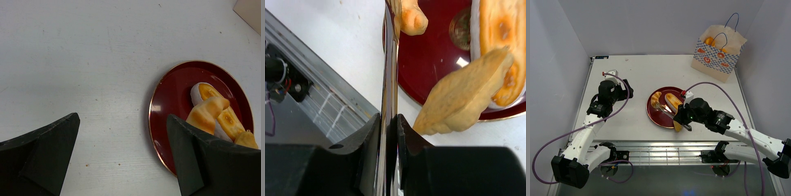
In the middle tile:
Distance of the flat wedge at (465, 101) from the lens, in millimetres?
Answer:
about 195 mm
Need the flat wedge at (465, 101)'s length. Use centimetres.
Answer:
about 13 cm
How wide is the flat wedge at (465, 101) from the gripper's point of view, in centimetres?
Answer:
about 7 cm
